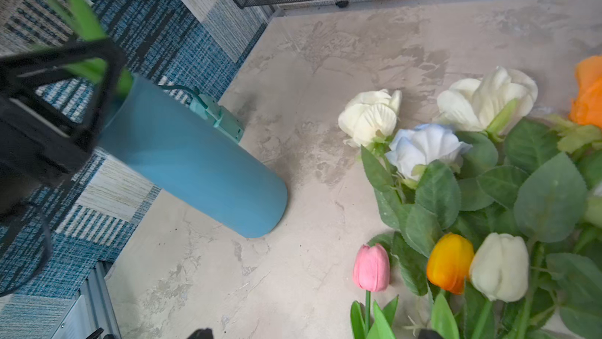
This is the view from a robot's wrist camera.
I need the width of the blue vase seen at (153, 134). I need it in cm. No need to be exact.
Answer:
about 8 centimetres
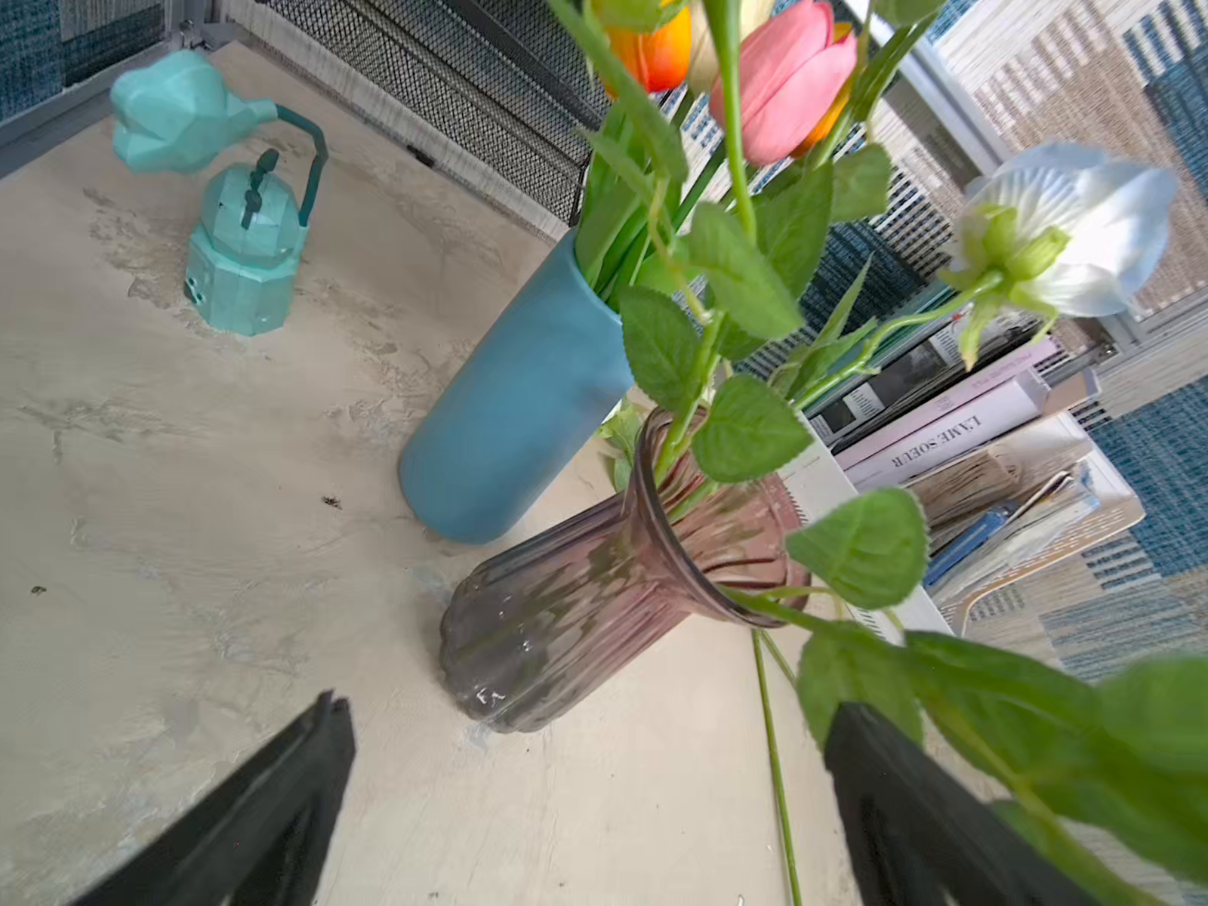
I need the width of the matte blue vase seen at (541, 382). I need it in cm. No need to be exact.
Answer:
about 8 centimetres
